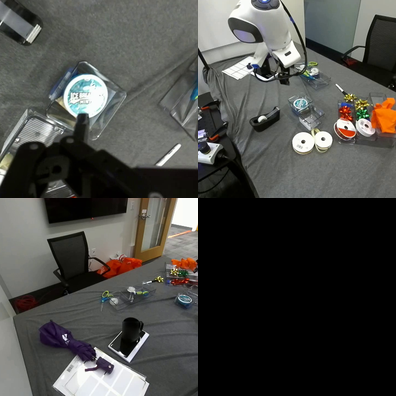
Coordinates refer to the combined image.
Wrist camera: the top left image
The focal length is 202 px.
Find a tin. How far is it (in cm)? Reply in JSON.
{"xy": [85, 95], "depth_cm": 31.9}
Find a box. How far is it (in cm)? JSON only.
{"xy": [106, 115], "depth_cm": 34.6}
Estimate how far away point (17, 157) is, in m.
0.099
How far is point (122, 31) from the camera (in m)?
0.379
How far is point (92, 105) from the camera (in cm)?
32.9
